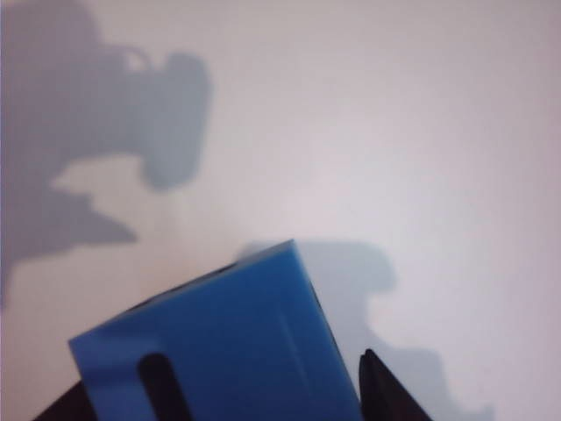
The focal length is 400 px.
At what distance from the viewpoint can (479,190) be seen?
0.780 feet

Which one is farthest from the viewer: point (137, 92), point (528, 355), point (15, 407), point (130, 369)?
point (137, 92)

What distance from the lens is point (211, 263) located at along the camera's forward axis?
215 millimetres

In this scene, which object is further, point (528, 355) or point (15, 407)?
point (528, 355)

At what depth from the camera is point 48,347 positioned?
0.649 feet

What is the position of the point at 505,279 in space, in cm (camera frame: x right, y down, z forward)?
(12.2, 3.9, 22.2)

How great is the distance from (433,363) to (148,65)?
0.784 feet

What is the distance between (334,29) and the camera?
0.27 metres

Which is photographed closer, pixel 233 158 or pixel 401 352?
pixel 401 352

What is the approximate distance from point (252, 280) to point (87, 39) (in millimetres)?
248

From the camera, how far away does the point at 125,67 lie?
0.25 m

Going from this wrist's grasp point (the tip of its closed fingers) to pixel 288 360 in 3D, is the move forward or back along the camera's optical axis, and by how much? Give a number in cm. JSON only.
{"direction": "back", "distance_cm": 2.1}

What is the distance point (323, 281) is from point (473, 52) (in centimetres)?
18.6

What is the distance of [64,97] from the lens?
0.792 feet

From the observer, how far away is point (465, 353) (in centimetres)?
20.9

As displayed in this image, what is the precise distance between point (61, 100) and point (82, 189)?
0.198 ft

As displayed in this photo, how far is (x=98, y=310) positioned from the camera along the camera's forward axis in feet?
0.67

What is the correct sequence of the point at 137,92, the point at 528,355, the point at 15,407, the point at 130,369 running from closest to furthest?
the point at 130,369
the point at 15,407
the point at 528,355
the point at 137,92

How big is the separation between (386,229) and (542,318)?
0.10 meters

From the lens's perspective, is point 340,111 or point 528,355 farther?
point 340,111

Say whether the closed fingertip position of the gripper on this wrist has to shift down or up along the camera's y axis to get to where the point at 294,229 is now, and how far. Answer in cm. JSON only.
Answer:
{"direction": "up", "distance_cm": 2.6}

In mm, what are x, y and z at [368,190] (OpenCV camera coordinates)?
(49, -11, 234)

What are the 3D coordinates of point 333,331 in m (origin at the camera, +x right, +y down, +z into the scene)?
(0.025, 0.064, 0.208)

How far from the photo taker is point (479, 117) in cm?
25.3

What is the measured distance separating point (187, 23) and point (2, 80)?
11.8cm

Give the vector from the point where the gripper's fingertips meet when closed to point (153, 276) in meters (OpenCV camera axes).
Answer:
(-0.061, -0.001, 0.116)

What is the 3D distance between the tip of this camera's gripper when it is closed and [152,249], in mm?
137
